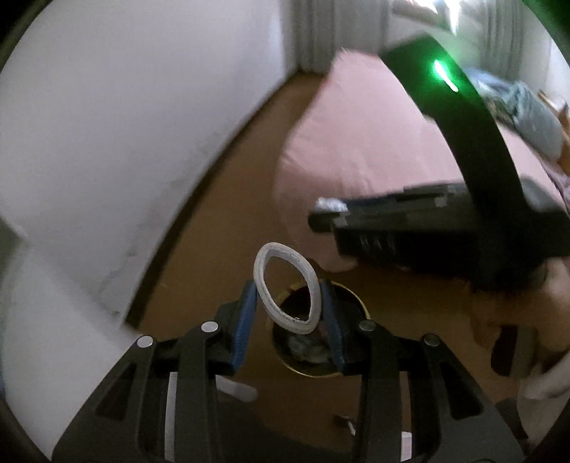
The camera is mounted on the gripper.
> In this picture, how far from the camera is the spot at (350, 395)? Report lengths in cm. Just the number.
48.4
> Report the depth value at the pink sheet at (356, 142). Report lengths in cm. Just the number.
52.9
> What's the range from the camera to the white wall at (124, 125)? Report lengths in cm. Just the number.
48.2
